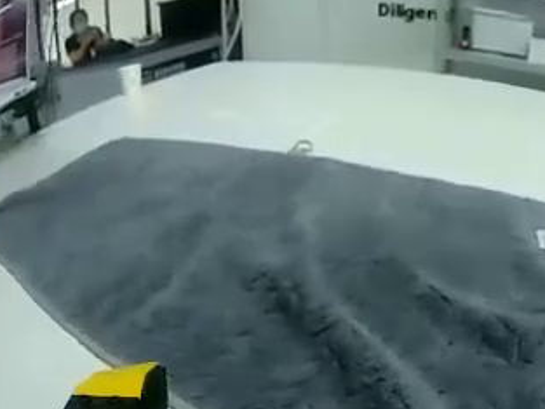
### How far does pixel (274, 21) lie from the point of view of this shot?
276.4 centimeters

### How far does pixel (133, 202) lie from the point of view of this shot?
40.5 centimeters

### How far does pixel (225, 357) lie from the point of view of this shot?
21.4 centimeters

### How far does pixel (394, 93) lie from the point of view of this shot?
75.6 centimeters

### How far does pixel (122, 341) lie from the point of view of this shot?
23.2 centimeters

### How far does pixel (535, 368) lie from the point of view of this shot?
16.1 centimeters

